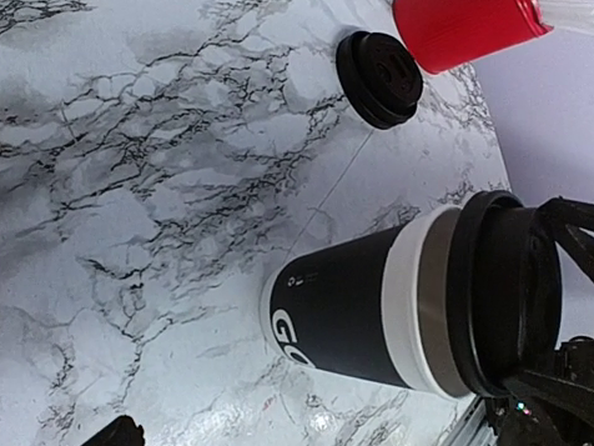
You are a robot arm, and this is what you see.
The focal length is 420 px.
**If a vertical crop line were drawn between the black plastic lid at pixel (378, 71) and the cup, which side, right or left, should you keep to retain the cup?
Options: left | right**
right

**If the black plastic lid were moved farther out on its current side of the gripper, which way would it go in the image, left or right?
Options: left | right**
right

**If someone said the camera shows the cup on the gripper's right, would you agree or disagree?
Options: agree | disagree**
agree

